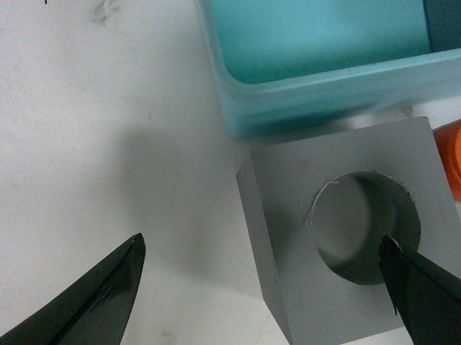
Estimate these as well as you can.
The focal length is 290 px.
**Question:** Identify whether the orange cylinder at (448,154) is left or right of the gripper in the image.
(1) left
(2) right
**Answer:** 2

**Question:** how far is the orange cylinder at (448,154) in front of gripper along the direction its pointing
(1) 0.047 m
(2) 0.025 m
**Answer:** 1

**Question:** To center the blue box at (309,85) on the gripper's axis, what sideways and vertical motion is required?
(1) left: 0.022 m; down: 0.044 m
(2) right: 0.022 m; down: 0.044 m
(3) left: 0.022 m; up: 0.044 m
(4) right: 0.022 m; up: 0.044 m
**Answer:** 4

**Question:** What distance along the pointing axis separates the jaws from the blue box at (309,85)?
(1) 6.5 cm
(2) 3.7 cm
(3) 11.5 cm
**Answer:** 2

